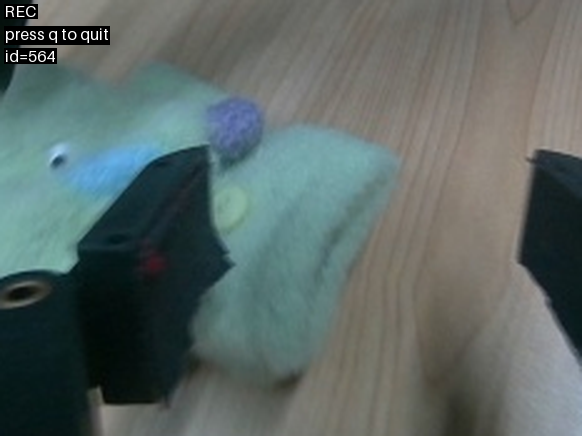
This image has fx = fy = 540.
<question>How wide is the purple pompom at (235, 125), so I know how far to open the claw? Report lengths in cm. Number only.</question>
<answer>1.7</answer>
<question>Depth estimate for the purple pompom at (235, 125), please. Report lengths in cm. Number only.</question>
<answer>16.4</answer>
